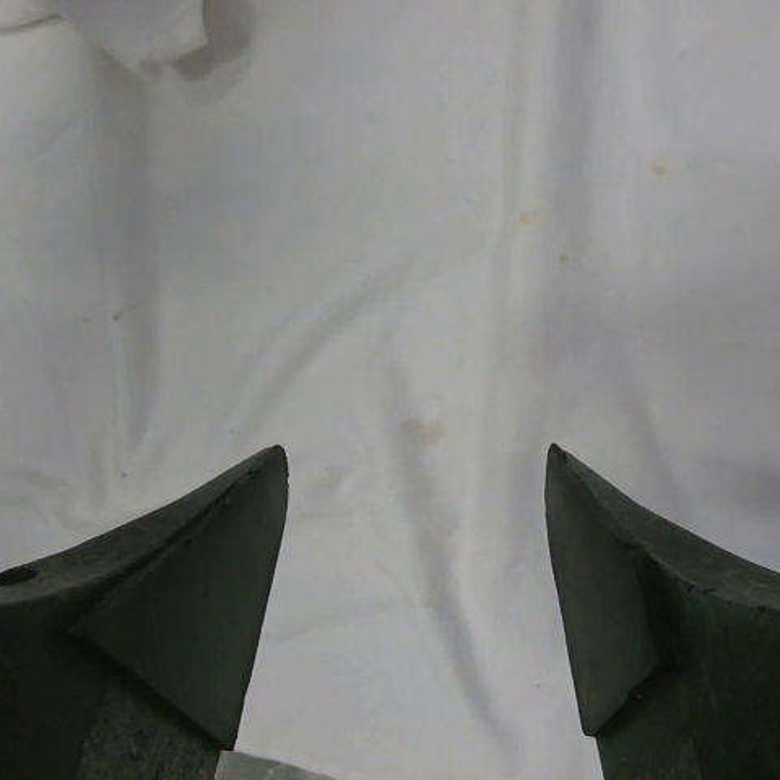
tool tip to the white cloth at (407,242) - 0.13 m
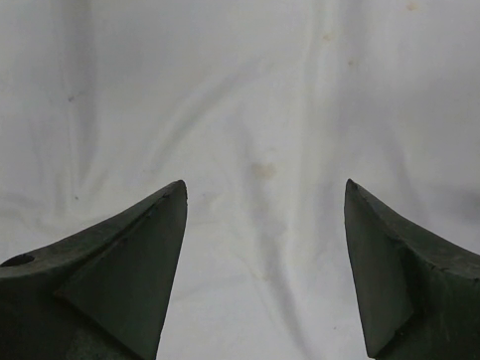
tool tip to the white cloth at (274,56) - 0.12 m
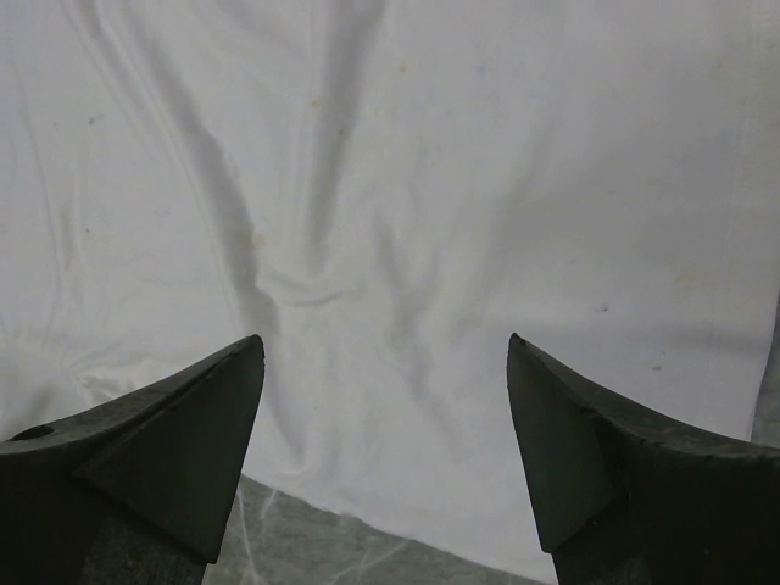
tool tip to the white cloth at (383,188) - 0.13 m
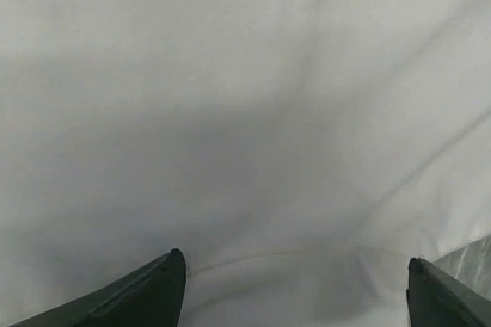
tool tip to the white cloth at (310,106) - 0.06 m
